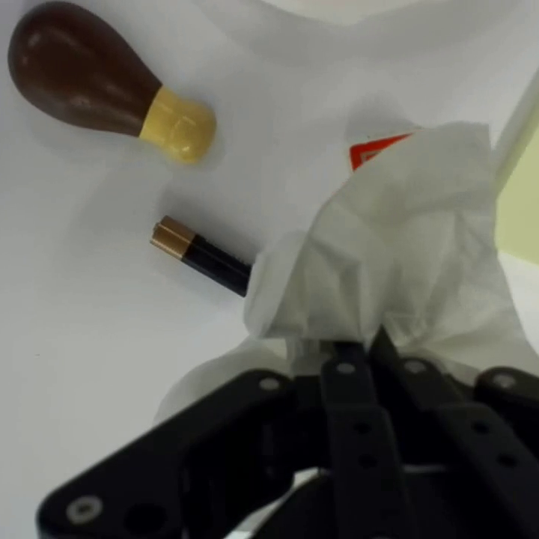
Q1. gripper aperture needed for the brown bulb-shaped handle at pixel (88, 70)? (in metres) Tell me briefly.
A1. Roughly 0.036 m.

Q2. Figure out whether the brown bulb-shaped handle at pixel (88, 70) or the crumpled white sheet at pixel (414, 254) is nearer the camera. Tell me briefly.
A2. Going with the crumpled white sheet.

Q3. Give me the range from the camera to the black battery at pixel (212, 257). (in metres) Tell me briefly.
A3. 0.233 m, roughly.

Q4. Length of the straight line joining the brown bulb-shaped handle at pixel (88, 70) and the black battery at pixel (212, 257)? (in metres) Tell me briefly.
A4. ~0.087 m

